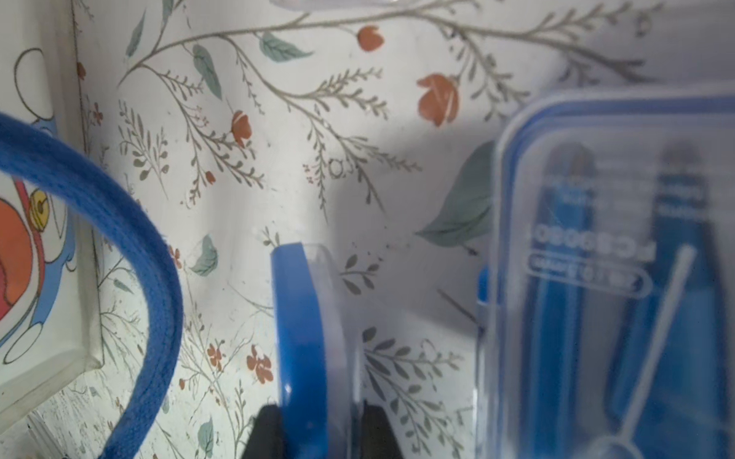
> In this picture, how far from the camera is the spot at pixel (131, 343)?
The distance between the lens and the spot at pixel (131, 343) is 10.5 in.
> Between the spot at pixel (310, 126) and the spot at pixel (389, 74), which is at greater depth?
Checking the spot at pixel (310, 126) against the spot at pixel (389, 74), the farther from the camera turns out to be the spot at pixel (310, 126).
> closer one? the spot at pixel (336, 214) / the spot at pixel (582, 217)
Depth-wise, of the spot at pixel (336, 214) and the spot at pixel (582, 217), the nearer is the spot at pixel (582, 217).
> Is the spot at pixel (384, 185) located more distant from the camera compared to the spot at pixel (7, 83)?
no
